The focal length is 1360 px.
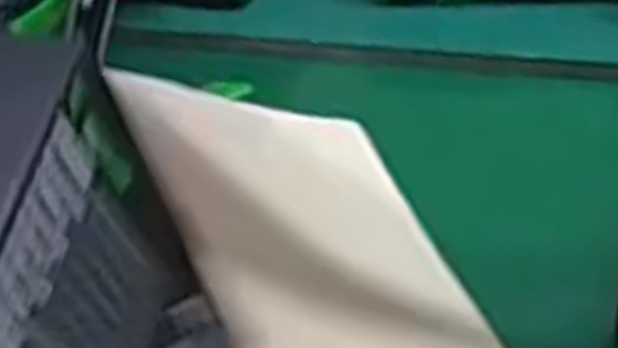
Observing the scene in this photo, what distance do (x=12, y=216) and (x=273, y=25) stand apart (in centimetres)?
59.8

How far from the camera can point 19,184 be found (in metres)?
0.309

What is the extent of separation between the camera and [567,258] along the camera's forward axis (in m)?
0.895

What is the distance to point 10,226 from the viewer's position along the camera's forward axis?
0.305 meters

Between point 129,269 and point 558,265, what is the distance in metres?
0.576

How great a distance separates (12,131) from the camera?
31.4cm

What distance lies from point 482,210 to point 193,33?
0.222 meters

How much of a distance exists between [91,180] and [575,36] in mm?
593

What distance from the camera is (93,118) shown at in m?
0.338

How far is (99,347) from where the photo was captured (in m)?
0.351

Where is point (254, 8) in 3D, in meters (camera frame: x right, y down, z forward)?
(-0.036, -0.108, 0.887)

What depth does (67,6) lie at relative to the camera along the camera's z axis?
2.413 ft

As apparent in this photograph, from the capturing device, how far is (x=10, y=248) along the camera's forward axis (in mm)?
306

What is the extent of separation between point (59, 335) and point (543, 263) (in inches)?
23.91

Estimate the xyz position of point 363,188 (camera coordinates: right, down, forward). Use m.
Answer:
(0.026, 0.007, 0.651)

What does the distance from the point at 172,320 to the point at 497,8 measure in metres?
0.553

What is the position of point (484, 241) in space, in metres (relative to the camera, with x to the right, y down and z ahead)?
(0.117, 0.045, 0.899)

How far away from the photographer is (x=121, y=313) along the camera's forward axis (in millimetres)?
360
